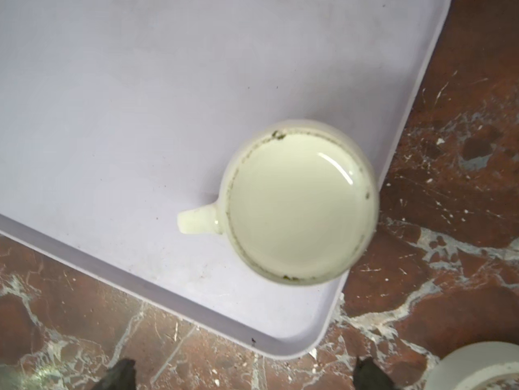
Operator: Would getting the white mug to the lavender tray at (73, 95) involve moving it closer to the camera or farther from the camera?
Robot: Farther.
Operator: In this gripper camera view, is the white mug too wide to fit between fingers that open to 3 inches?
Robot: No.
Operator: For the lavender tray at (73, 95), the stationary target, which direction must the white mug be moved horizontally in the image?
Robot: Left.
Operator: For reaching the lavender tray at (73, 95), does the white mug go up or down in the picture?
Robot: Up.
